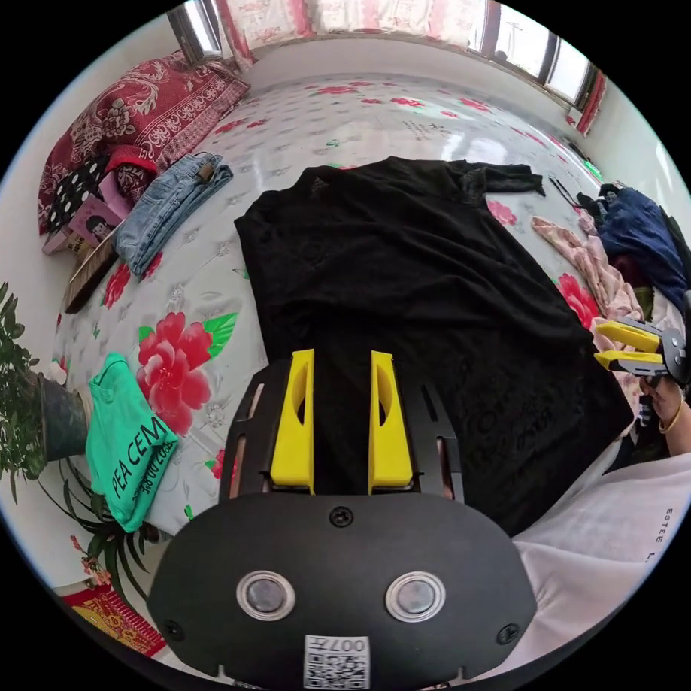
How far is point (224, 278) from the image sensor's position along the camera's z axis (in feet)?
1.080

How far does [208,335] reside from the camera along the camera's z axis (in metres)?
0.305

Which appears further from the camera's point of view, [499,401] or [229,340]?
[229,340]

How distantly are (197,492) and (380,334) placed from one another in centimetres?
39.2

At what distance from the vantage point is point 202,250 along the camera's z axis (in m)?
0.352

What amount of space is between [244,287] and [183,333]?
0.460ft

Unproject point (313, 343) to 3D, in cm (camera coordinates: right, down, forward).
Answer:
(-4.3, -0.2, 27.8)

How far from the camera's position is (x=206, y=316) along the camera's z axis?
1.028ft

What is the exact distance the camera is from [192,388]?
28.7 cm

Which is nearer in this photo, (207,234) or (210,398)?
(210,398)

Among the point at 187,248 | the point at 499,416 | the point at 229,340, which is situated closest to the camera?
the point at 499,416

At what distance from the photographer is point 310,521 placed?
43mm

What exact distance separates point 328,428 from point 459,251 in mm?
342

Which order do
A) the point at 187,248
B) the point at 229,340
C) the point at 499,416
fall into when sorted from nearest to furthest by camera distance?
the point at 499,416 < the point at 229,340 < the point at 187,248

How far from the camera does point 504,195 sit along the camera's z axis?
1.179ft

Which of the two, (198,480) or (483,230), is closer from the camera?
(198,480)

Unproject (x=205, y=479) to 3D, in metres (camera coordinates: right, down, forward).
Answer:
(-0.225, 0.212, 0.250)

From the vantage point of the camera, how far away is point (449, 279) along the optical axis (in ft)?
0.959

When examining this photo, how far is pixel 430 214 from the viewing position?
32.0 centimetres

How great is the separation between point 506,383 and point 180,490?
56.2 centimetres

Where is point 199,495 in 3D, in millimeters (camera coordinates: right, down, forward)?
(-242, 244, 242)

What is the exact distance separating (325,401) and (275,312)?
0.141 metres

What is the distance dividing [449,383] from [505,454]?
0.147m
